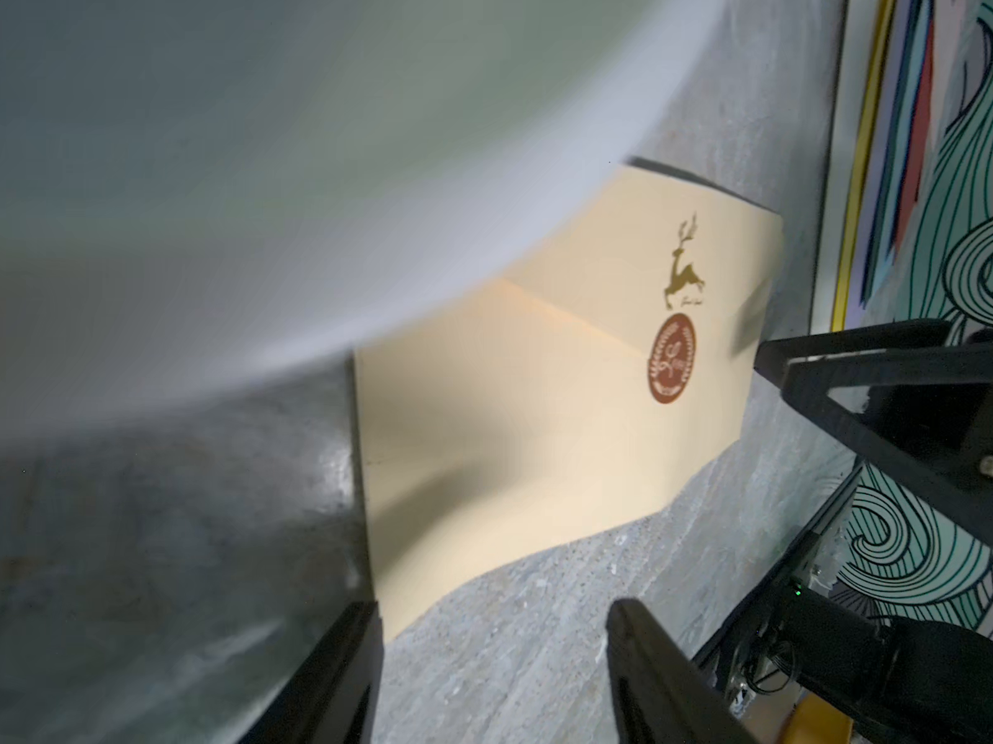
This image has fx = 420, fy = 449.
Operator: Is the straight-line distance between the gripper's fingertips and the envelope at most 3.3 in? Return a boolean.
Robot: True
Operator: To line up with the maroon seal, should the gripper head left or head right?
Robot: right
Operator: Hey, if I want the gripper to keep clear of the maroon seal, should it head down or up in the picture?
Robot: down
